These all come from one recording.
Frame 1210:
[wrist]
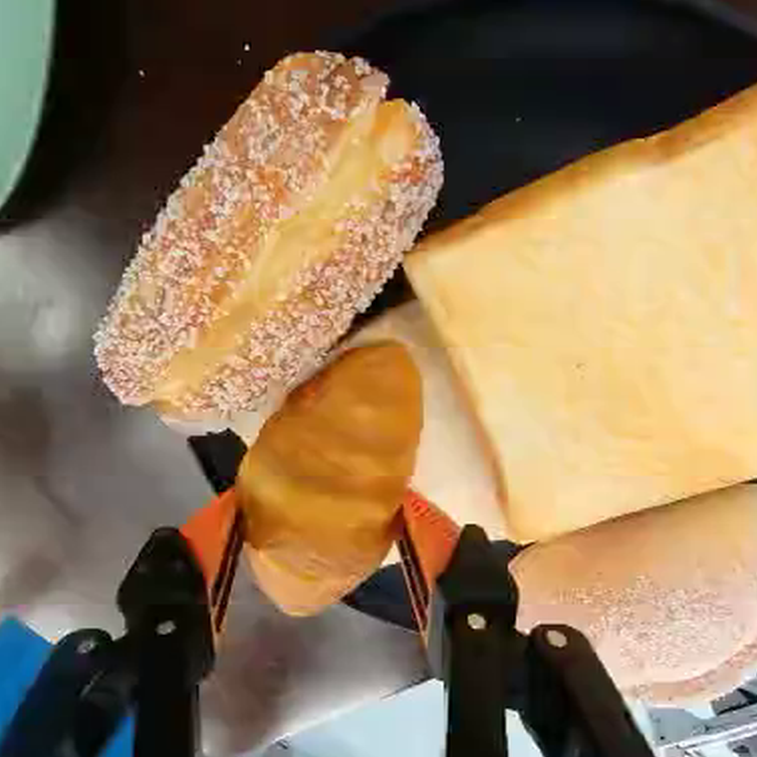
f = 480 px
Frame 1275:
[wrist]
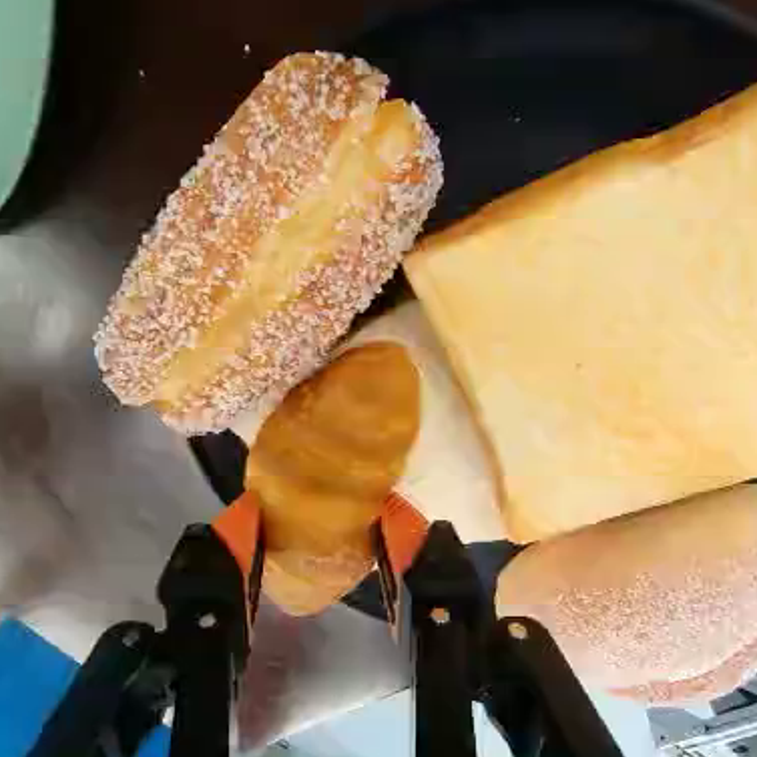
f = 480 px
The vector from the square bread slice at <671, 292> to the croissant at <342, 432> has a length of 3.8 in.
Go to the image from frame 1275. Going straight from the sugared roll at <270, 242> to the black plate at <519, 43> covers 3.5 in.
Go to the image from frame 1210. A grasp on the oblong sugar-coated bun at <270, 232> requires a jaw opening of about 2.3 in.
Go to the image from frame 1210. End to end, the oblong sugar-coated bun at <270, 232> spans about 4.5 in.
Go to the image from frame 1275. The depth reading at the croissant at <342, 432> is 6.0 in.
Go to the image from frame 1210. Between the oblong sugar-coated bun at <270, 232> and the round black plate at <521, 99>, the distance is 3.4 in.
